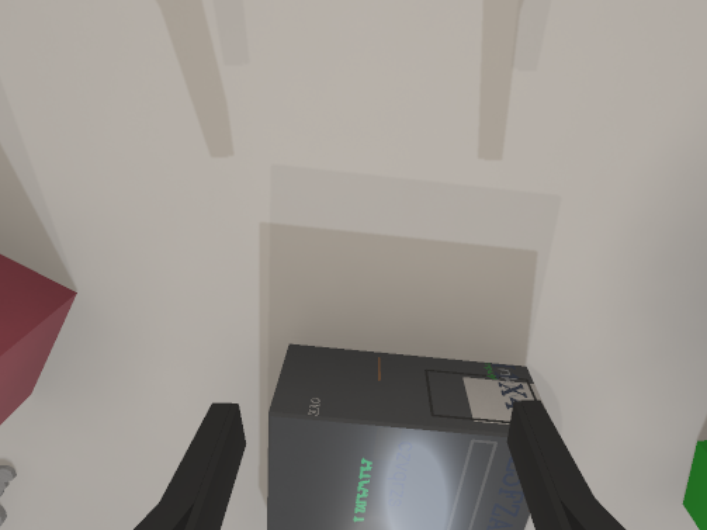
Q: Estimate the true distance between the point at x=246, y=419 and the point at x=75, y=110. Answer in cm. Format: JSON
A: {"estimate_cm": 11.6}
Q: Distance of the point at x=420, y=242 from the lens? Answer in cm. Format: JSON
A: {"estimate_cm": 14.0}
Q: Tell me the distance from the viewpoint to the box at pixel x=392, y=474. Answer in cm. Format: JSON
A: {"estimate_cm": 13.7}
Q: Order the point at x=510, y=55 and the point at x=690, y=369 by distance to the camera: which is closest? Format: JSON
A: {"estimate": "point at x=510, y=55"}
